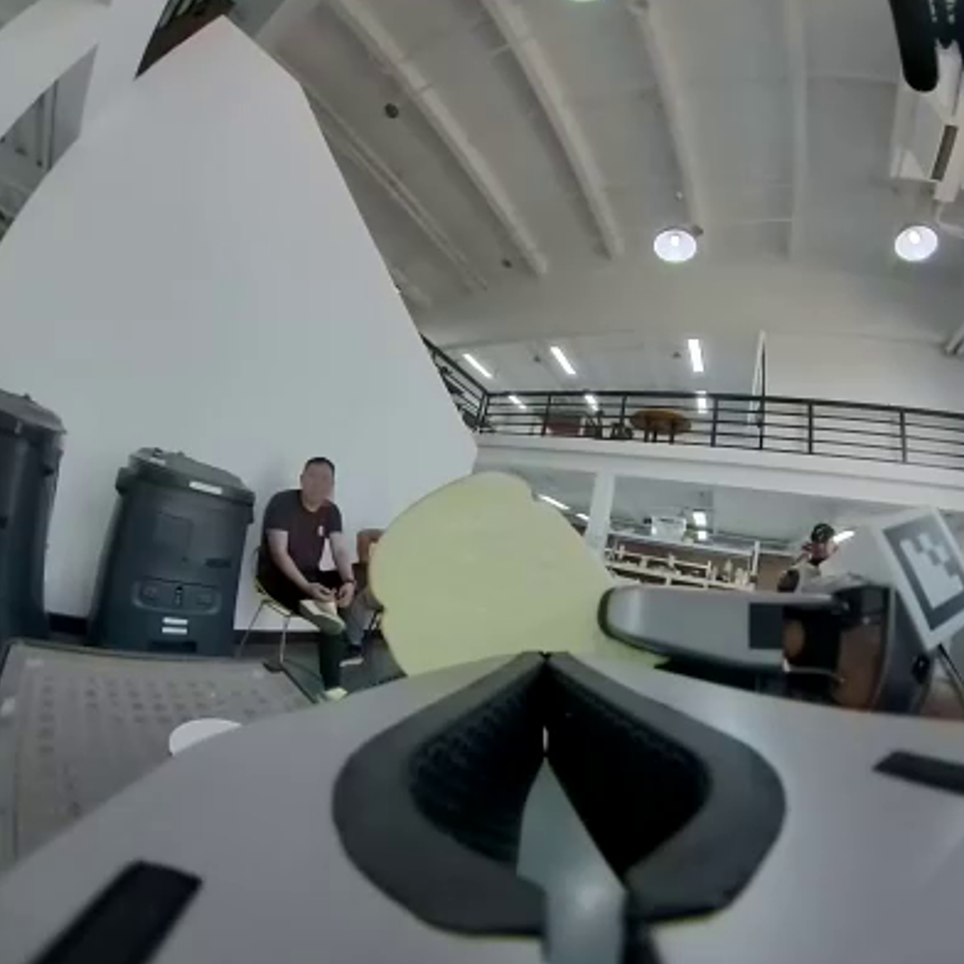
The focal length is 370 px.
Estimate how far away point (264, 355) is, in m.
1.983
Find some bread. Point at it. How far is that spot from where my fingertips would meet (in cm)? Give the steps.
Where the fingertips would meet: pixel (557, 646), depth: about 11.0 cm
Bread: pixel (480, 574), depth: about 17.4 cm
Forward = object depth - fingertip depth = 17.4 - 11.0 = 6.4 cm
Right of the fingertips: about -3.3 cm
Down from the fingertips: about -0.6 cm
Total distance = sqrt(forward^2 + right^2 + down^2) = sqrt(6.4^2 + (-3.3)^2 + (-0.6)^2) = 7.2 cm
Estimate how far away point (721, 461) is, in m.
4.559
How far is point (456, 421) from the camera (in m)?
3.749
